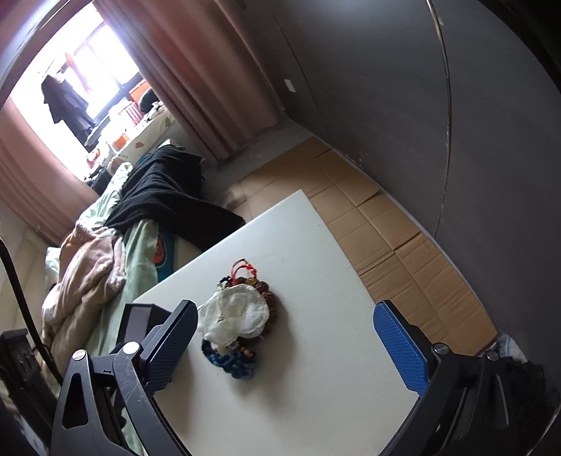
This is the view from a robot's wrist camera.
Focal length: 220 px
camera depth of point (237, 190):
125.2 cm
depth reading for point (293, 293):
24.4 cm
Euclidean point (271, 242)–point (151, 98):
169.1 cm
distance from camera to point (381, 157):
66.0 cm
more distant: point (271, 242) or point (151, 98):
point (151, 98)
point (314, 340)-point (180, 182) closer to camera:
point (314, 340)
